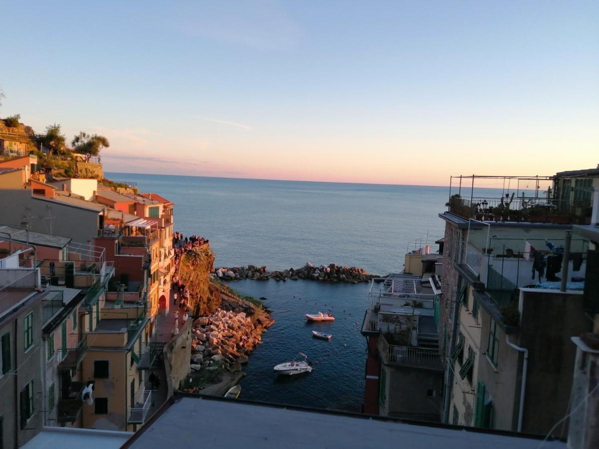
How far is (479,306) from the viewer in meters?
12.6

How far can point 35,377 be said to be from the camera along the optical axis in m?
12.0

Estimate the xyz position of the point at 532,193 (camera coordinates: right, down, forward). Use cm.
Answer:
(851, -114, 1681)

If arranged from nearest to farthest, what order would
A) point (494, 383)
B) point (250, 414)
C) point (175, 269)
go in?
point (250, 414) → point (494, 383) → point (175, 269)

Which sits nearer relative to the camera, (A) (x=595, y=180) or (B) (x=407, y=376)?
(A) (x=595, y=180)

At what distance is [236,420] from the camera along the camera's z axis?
19.4 ft

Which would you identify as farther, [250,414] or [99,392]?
[99,392]

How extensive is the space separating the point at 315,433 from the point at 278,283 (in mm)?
54449

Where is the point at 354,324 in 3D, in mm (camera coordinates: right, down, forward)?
(5254, 9485, 43906)

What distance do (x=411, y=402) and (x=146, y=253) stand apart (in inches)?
613

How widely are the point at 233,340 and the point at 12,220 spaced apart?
1795cm

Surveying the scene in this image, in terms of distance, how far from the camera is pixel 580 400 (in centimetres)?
477

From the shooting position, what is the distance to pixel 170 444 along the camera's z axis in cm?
532

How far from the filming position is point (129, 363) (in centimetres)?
1797

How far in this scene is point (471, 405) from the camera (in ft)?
41.4

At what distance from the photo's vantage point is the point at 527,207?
1500 centimetres

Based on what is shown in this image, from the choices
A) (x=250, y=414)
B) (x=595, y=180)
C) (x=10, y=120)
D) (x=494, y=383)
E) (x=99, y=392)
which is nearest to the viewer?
(x=250, y=414)

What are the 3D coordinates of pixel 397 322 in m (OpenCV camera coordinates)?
(4.11, 4.13, 19.42)

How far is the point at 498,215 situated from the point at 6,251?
1625 cm

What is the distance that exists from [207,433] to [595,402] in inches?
167

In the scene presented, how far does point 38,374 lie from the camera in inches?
482

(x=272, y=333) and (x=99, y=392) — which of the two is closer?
(x=99, y=392)

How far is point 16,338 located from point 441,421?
1433cm
